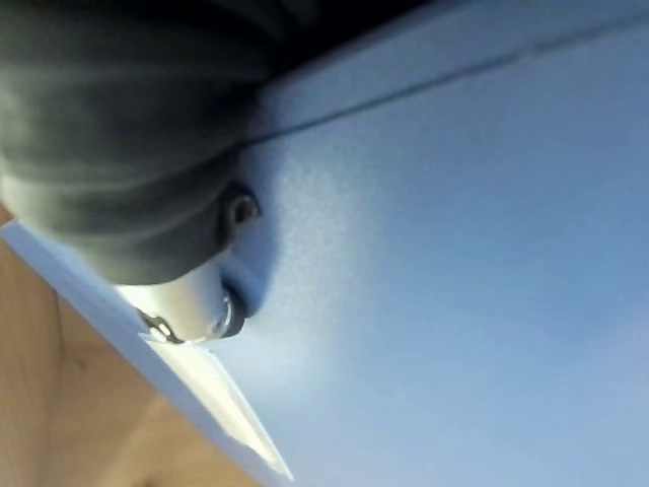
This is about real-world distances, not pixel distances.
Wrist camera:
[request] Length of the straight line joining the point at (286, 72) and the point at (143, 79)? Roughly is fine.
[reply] 30 millimeters
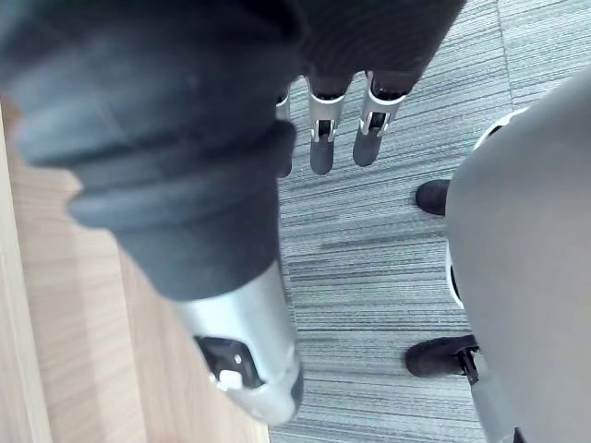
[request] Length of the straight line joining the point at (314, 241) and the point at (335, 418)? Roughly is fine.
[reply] 410 millimeters
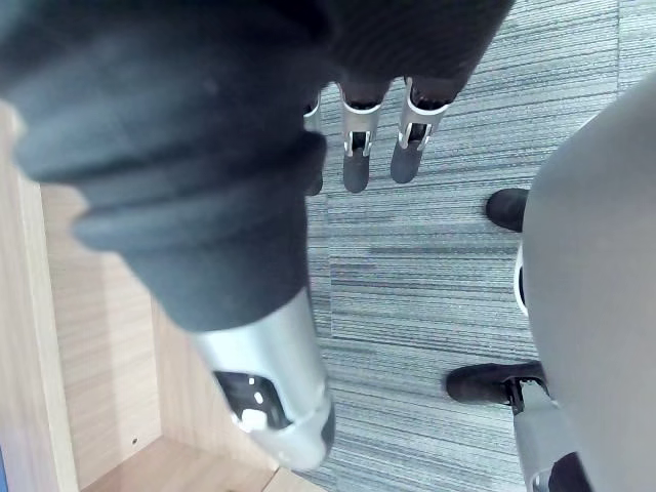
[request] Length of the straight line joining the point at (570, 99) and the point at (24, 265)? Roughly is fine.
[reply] 736 millimeters
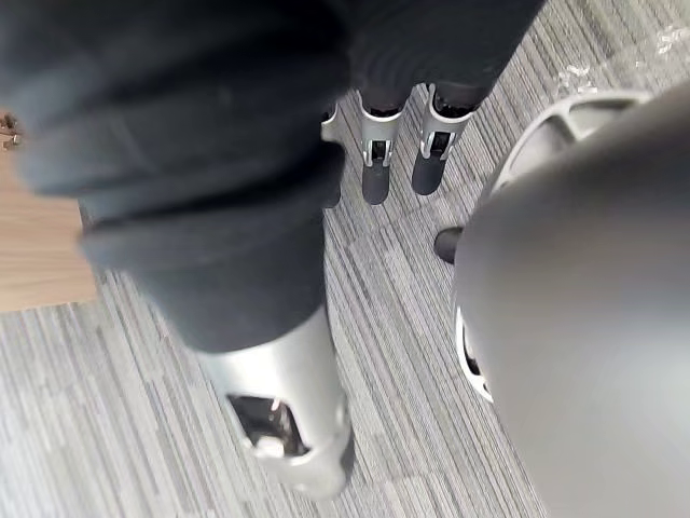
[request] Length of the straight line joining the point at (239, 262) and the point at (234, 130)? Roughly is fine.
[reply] 17 millimeters
